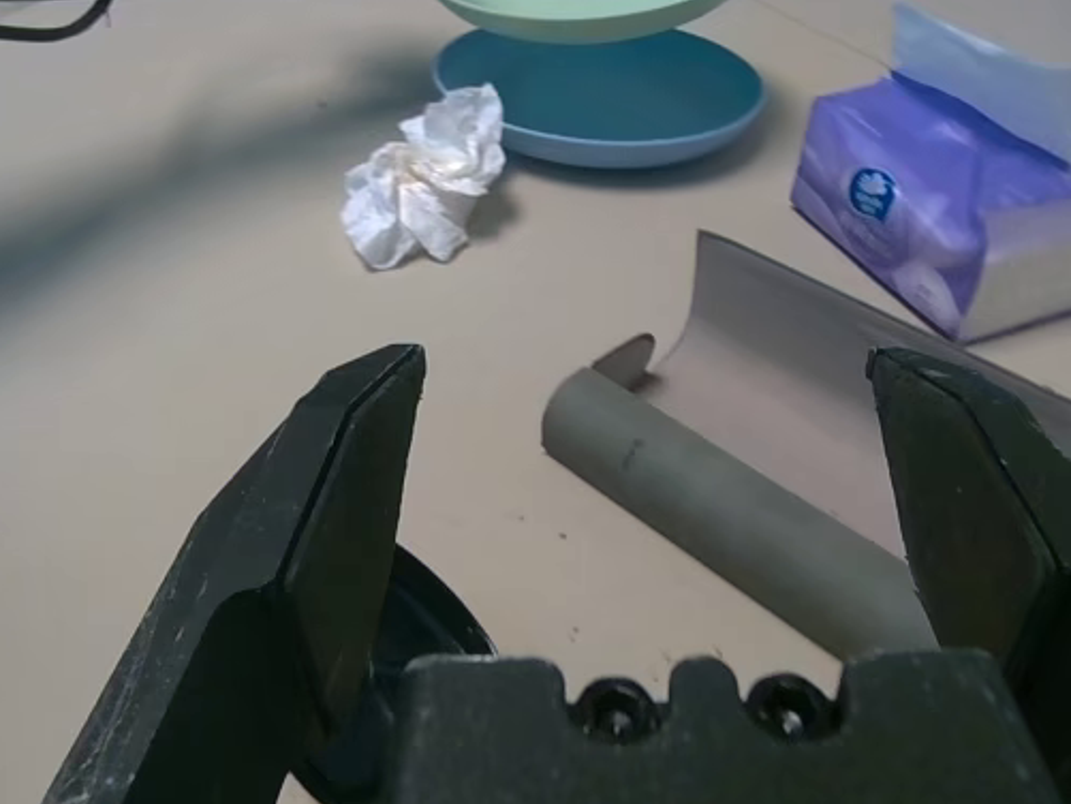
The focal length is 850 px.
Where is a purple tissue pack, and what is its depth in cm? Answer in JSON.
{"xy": [982, 227], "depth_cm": 31.2}
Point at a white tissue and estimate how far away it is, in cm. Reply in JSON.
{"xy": [411, 195], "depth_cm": 35.7}
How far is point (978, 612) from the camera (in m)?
0.087
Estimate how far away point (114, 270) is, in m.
0.332
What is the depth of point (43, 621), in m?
0.210
